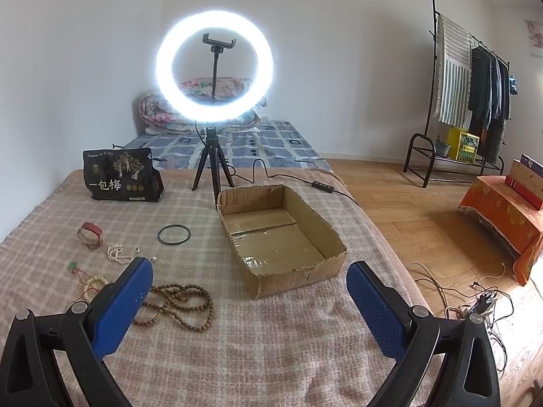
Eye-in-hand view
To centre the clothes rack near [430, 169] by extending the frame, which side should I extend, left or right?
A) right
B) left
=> A)
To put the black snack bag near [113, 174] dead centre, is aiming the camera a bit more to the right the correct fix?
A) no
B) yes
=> A)
